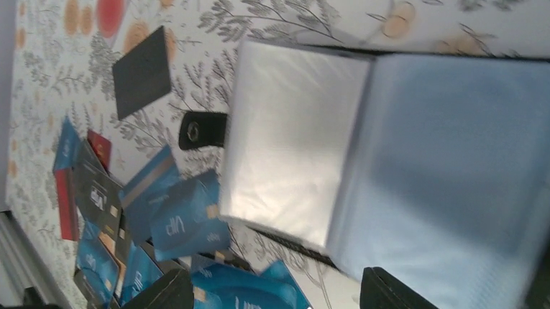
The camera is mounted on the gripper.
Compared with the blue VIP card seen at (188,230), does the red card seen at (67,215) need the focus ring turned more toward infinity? Yes.
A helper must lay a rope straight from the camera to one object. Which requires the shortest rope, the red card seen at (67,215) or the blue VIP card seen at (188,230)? The blue VIP card.
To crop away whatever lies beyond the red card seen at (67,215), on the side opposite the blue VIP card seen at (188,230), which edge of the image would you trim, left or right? Left.
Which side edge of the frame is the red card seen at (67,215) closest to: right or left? Left.
